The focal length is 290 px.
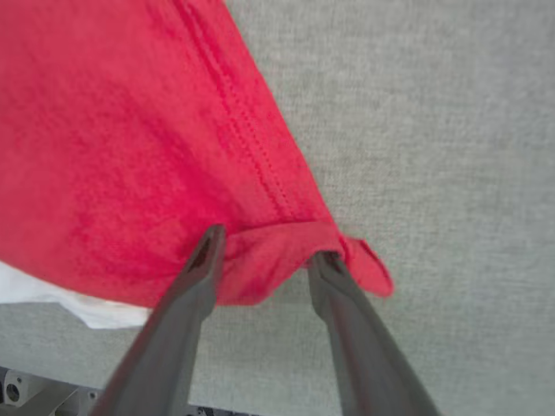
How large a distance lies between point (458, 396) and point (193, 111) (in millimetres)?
158

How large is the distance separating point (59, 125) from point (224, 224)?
0.072m

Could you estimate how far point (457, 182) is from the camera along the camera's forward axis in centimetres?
10.7

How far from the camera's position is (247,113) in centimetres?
9.7

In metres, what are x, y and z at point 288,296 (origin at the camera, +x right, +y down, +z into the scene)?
(0.004, 0.036, 0.117)

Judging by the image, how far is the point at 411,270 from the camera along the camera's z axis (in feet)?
0.371

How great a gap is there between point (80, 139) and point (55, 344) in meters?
0.106

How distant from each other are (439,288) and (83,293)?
14.7cm

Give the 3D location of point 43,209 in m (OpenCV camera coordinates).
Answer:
(-0.095, 0.001, 0.106)

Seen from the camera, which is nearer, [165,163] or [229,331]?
[165,163]

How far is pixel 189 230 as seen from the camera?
10.7 cm

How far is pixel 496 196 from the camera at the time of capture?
107 millimetres

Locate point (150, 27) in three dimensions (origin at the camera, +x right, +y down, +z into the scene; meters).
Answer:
(-0.042, -0.060, 0.089)

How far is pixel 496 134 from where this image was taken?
104 mm

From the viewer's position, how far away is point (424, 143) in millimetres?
104

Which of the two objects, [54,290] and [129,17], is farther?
[54,290]

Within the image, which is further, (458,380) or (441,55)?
(458,380)

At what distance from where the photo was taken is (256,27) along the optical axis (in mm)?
99

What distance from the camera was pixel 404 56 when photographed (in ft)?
0.328

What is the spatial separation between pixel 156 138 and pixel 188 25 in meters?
0.039

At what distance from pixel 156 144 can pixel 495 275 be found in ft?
0.444
